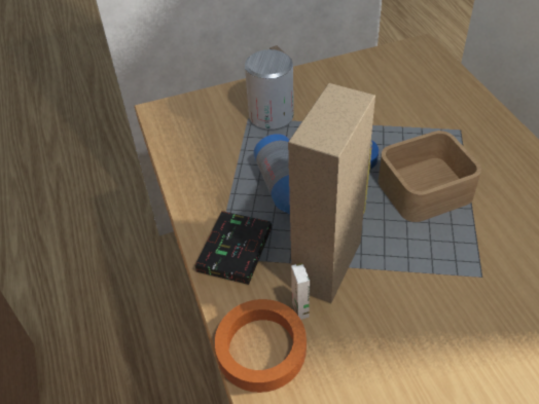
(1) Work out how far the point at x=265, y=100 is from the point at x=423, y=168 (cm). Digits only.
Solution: 26.0
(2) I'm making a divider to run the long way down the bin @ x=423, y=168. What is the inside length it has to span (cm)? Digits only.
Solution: 10.5
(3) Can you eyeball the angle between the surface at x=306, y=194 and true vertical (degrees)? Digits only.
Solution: 0
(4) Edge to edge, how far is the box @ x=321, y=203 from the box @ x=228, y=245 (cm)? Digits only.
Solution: 5.4
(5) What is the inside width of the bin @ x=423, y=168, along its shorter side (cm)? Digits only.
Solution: 9.1
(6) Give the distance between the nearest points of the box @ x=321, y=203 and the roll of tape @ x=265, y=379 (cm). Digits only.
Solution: 3.7
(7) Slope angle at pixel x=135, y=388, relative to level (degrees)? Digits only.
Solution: 0
